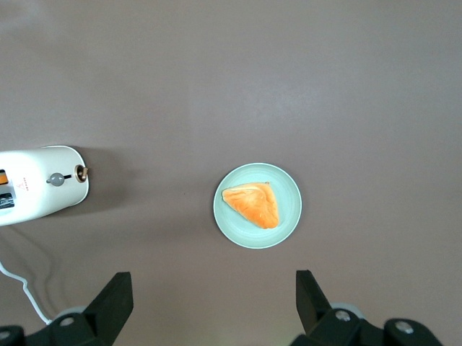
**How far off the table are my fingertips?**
48.8 cm

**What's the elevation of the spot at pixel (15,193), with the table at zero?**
15.8 cm

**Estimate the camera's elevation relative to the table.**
63.5 cm

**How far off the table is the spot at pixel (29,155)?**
14.6 cm

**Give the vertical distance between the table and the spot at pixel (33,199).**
16.1 cm

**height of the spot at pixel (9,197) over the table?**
15.3 cm

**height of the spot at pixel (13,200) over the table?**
15.7 cm

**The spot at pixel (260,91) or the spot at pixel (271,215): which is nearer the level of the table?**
The spot at pixel (260,91)

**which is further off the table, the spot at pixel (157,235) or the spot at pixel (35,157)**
The spot at pixel (35,157)

